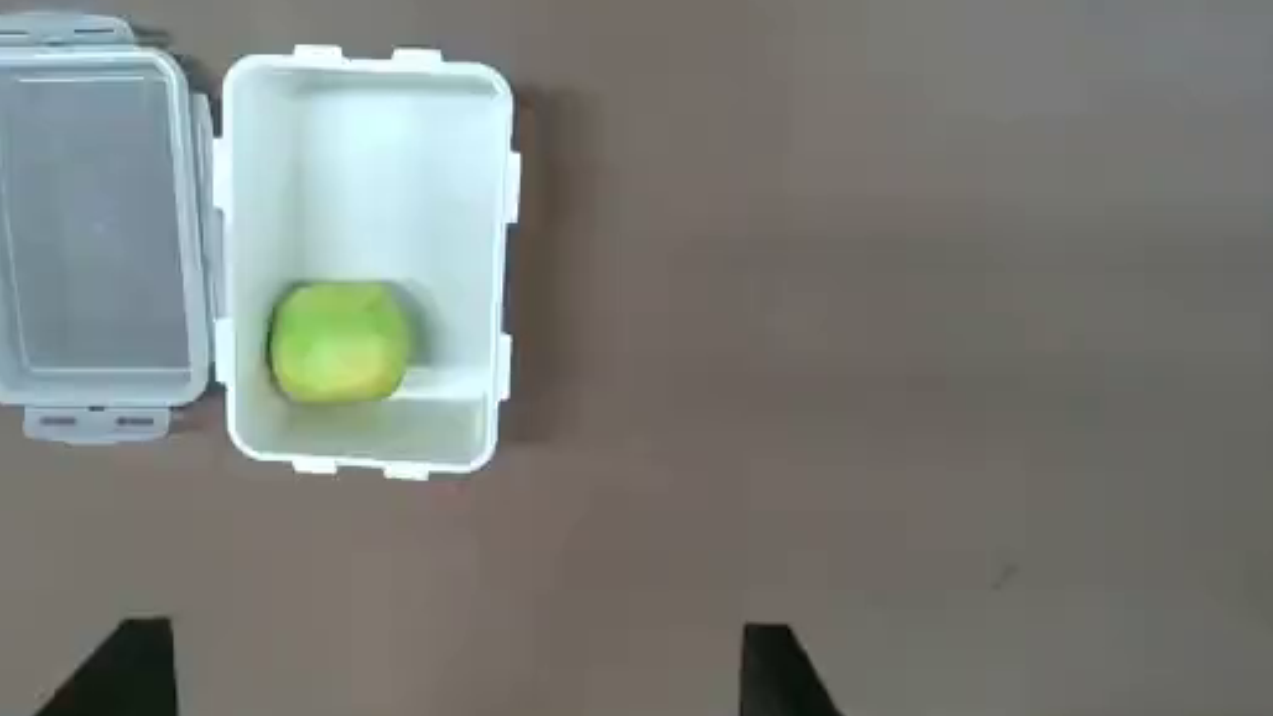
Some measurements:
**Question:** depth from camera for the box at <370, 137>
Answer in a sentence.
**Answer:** In this image, the depth of the box at <370, 137> is roughly 59.1 centimeters.

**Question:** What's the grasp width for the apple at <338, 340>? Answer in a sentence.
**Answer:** The span of the apple at <338, 340> from edge to edge is 7.9 centimeters.

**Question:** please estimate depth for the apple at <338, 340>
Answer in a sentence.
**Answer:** Seen from the camera, the apple at <338, 340> lies at a depth of 53.8 centimeters.

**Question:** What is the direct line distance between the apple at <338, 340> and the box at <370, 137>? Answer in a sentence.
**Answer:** The distance from the apple at <338, 340> to the box at <370, 137> is 13.5 centimeters.

